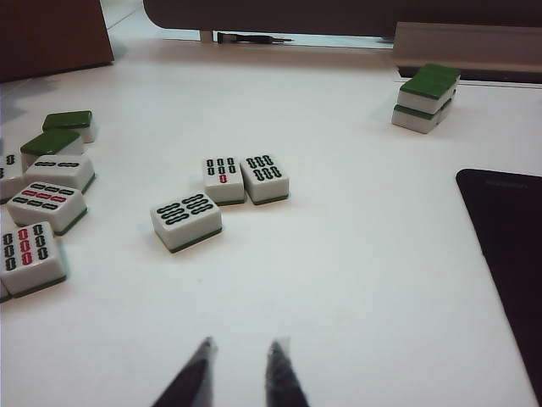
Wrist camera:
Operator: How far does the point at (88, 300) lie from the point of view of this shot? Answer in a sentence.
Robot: From the lens, the point at (88, 300) is about 24.9 cm away.
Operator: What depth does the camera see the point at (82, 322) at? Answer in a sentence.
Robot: Judging by eye, the point at (82, 322) is 23.6 cm from the camera.
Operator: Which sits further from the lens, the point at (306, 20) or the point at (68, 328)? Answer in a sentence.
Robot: Depth comparison of the point at (68, 328) and the point at (306, 20): the farther is the point at (306, 20).
